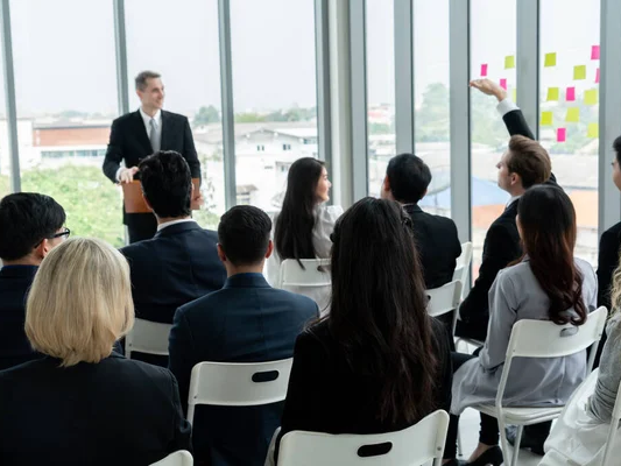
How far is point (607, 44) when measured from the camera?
4.74 metres

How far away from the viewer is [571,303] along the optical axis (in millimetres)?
3053

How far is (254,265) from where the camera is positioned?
8.67ft

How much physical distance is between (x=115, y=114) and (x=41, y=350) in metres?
5.28

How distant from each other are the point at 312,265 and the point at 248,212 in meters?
1.45

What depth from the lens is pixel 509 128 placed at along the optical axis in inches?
190

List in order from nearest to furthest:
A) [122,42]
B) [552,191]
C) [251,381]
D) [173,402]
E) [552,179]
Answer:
[173,402] < [251,381] < [552,191] < [552,179] < [122,42]

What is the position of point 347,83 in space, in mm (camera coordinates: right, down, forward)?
(328, -1319, 7342)

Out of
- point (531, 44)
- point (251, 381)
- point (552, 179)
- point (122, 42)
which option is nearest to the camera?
point (251, 381)

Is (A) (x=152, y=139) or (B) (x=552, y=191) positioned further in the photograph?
(A) (x=152, y=139)

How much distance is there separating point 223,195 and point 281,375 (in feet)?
16.4

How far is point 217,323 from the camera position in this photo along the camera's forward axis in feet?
8.10

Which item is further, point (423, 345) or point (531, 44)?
point (531, 44)

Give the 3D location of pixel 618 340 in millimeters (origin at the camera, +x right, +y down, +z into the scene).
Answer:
(803, 282, 2189)

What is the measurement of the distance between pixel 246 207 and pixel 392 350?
3.27ft

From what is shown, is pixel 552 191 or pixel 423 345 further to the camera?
pixel 552 191

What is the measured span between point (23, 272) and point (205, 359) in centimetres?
59

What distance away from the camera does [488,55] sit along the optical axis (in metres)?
5.75

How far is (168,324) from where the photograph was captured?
3031mm

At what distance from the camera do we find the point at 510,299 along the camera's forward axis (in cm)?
310

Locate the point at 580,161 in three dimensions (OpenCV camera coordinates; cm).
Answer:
(162, -43, 503)

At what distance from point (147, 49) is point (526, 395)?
15.8ft

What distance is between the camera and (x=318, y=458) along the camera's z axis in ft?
6.17
